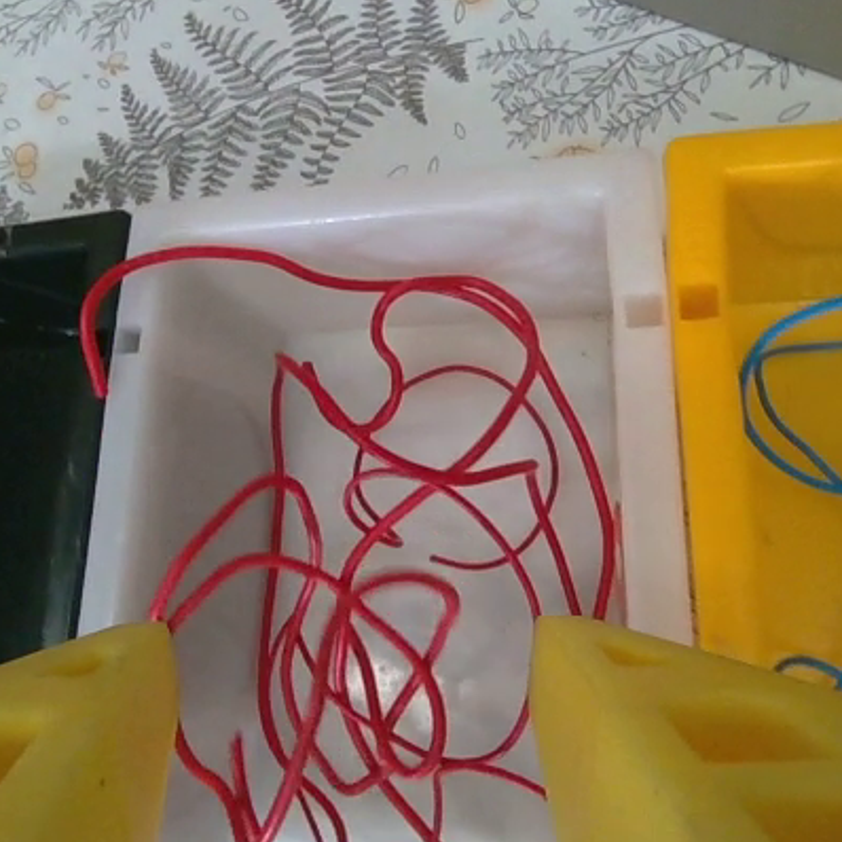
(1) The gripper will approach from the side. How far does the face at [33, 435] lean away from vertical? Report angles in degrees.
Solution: 88 deg.
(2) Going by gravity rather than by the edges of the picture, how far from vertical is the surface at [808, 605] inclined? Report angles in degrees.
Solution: 88 deg.
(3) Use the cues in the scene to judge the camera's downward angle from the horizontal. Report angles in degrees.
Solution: 72 deg.
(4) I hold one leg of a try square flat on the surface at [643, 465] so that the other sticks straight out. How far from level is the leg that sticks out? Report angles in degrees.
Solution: 83 deg.
